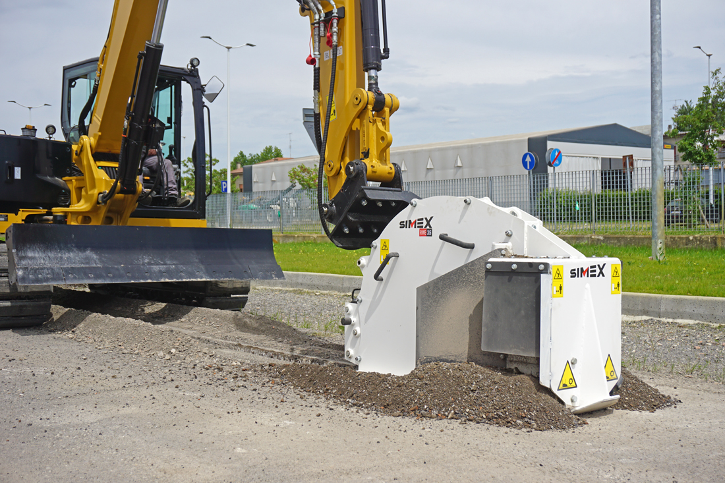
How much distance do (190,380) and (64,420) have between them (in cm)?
108

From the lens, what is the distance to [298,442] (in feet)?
11.8

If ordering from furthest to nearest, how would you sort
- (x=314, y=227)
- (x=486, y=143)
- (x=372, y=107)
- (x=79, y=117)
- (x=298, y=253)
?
(x=486, y=143)
(x=314, y=227)
(x=298, y=253)
(x=79, y=117)
(x=372, y=107)

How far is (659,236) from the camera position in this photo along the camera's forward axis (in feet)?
38.3

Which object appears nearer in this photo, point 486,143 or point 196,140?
point 196,140

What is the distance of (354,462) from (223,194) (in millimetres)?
22642

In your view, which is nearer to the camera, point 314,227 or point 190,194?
point 190,194

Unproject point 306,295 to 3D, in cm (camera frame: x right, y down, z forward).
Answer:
(-89, 85, 1043)

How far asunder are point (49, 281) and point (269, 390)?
10.1 feet

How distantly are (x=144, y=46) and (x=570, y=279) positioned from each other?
5.32 metres

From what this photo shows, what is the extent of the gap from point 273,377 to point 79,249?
119 inches

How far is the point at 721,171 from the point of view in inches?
576

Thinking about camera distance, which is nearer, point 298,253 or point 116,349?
point 116,349

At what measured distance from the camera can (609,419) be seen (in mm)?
3984

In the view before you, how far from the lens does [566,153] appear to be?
122 feet

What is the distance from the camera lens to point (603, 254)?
12.9 m

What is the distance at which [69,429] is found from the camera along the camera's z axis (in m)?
3.80

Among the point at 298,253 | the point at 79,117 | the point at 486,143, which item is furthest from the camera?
the point at 486,143

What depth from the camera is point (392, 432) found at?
12.3 ft

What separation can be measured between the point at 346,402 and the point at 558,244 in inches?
66.7

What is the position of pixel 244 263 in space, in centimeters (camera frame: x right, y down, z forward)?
(-140, 26, 788)

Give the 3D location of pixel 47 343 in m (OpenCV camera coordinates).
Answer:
(-3.03, 0.98, 6.39)

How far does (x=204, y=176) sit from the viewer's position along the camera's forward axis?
858 centimetres
